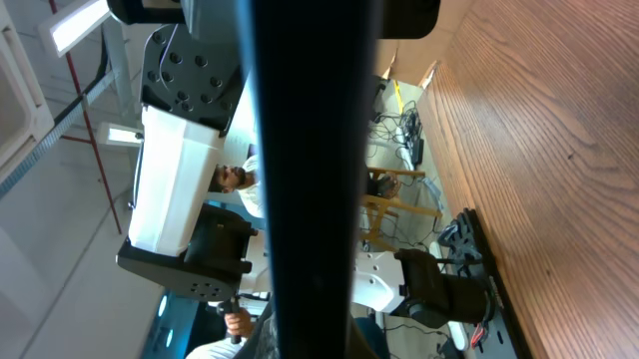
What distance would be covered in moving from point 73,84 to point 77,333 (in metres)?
2.467

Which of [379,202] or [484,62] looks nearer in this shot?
[484,62]

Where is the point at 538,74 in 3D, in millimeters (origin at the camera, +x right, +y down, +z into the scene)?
(325, -151, 468)

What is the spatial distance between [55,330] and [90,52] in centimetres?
264.2

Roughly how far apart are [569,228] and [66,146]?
11.823 feet

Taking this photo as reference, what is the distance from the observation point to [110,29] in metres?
2.609

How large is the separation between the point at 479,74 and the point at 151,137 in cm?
59.4

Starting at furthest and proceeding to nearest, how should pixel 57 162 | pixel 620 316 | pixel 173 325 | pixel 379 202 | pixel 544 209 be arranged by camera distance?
pixel 173 325 → pixel 57 162 → pixel 379 202 → pixel 544 209 → pixel 620 316

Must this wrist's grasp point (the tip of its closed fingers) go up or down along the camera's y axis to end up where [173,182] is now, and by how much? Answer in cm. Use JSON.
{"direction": "up", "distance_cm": 3.1}

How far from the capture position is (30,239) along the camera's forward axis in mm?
2773

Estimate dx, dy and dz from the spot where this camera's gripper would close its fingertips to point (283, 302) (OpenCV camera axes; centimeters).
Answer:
(-0.5, -1.5, -4.4)

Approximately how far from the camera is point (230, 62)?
0.583 feet

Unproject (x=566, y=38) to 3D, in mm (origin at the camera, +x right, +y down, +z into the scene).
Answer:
(338, -188, 433)

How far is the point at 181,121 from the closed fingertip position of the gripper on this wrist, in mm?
156

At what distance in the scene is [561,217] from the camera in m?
0.387

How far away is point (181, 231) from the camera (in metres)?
0.280

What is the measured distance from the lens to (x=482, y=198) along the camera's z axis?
1.730 ft

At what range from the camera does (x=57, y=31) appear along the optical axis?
5.889 ft

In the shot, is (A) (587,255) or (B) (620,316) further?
(A) (587,255)

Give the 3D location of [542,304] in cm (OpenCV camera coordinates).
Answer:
(27.3, 15.3, 38.6)

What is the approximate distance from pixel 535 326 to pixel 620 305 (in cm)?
10.1

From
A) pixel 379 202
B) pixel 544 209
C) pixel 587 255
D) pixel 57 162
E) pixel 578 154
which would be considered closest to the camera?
pixel 587 255

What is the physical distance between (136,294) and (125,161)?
1.606 metres

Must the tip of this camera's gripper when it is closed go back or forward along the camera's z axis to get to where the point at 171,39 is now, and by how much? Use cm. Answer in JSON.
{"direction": "forward", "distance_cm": 7.5}

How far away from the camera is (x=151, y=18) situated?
0.344 ft

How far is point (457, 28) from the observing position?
0.719 m

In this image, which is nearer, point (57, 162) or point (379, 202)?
point (379, 202)
